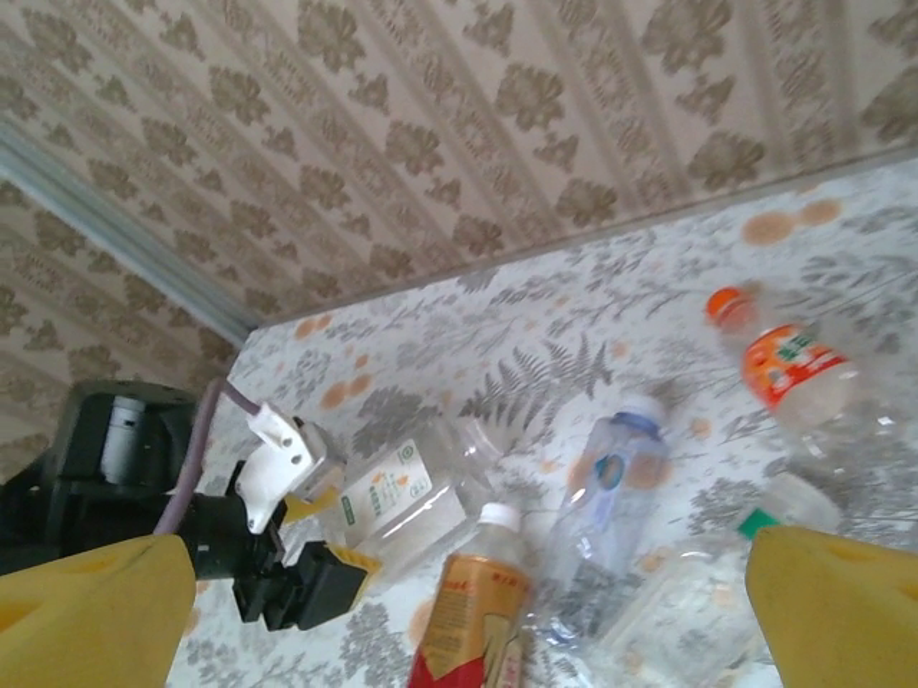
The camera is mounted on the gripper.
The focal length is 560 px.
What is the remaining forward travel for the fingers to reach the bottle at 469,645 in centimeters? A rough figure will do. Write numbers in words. seventeen centimetres
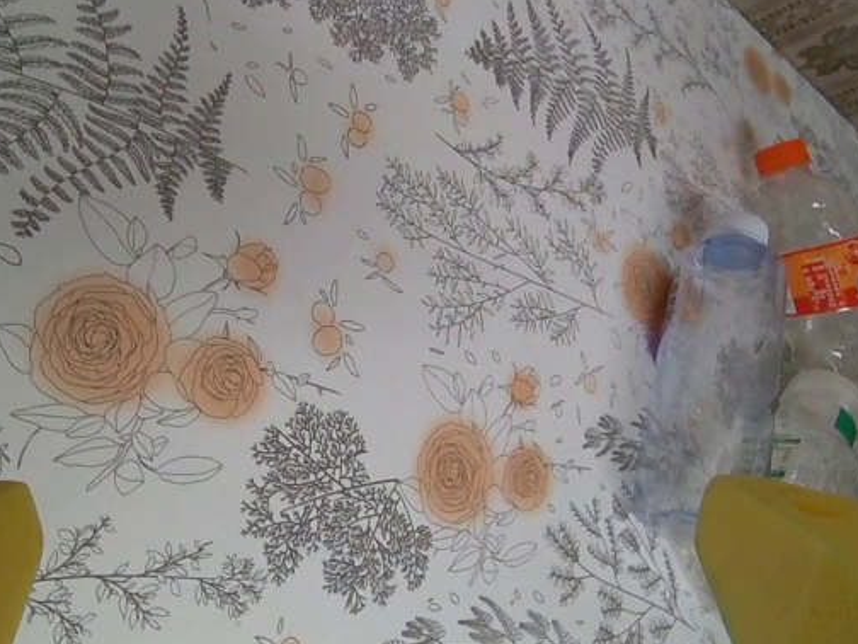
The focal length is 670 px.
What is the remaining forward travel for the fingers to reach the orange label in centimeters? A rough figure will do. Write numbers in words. thirty centimetres
